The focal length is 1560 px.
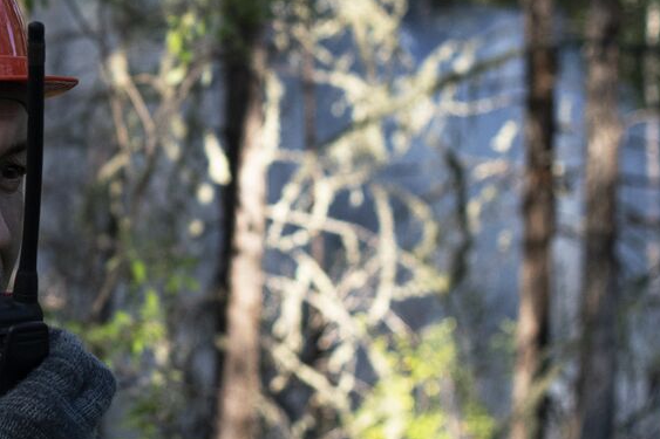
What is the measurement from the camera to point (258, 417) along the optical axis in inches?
440

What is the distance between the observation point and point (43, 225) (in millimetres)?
13202

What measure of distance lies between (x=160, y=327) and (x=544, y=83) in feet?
22.5

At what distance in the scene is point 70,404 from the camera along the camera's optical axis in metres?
1.93

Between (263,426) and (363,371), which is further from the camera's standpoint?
(363,371)

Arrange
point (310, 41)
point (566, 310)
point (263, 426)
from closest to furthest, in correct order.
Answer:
point (310, 41), point (263, 426), point (566, 310)

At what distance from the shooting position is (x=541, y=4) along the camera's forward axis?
43.7ft

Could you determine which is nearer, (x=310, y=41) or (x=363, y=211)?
(x=310, y=41)

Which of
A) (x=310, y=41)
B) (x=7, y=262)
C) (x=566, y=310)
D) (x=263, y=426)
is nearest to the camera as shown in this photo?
(x=7, y=262)

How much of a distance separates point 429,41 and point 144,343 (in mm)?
16522

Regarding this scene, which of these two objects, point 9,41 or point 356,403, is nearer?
point 9,41

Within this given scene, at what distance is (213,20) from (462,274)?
3.54 meters

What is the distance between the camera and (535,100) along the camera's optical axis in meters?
13.4

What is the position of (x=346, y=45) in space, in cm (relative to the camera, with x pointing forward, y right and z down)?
(1770, 17, -194)

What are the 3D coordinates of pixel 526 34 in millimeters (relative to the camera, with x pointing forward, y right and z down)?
(13814, 1669, -1581)

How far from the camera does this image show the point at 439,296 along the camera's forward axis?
34.0 feet

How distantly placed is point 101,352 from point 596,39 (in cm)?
336

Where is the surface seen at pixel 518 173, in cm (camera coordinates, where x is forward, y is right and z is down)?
(1350, 157, -38)

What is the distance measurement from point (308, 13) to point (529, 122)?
11.5ft

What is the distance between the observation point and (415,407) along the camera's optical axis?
455 inches

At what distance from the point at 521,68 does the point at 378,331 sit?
728 centimetres

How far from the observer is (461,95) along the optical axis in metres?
19.0

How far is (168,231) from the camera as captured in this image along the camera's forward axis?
396 inches
